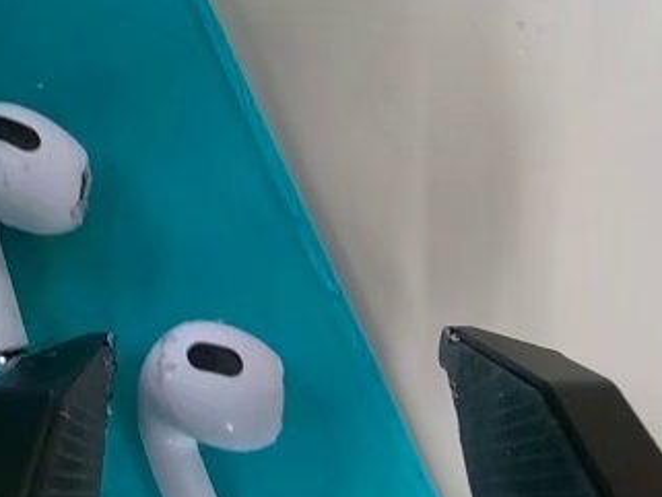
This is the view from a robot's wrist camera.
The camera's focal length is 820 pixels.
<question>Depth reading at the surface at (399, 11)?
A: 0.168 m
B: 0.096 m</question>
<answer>A</answer>
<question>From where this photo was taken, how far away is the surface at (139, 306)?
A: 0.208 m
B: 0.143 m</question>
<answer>B</answer>
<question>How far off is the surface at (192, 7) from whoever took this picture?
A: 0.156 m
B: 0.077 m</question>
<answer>A</answer>
